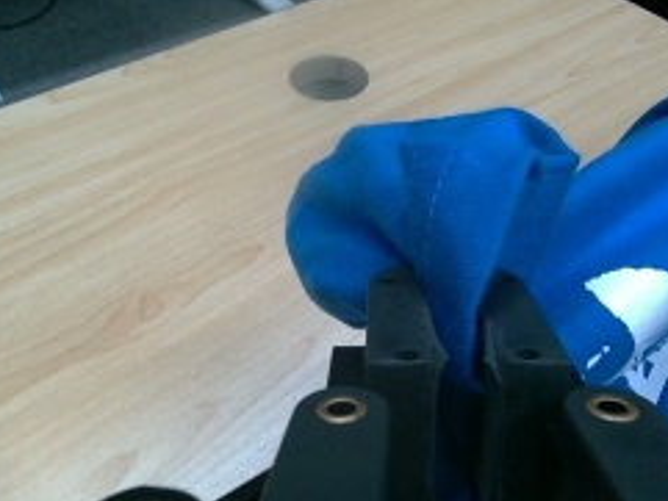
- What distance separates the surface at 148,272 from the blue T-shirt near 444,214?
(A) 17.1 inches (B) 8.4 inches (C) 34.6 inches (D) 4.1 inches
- (B)
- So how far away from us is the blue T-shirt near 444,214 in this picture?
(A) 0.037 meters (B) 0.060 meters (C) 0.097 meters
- (C)
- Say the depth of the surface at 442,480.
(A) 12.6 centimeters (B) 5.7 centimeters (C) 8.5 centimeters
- (C)
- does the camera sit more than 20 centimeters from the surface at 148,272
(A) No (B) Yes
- (B)
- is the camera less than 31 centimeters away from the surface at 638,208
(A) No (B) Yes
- (B)
